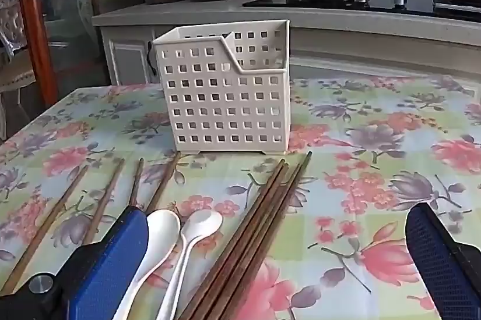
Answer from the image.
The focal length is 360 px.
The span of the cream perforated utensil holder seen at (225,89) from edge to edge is 5.9 inches.
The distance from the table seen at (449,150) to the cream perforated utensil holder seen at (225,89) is 11.2 inches.
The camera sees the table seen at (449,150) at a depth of 16.4 inches.
